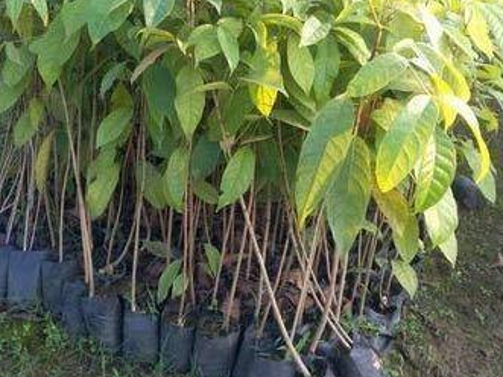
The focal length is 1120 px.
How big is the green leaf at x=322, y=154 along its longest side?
0.20 meters

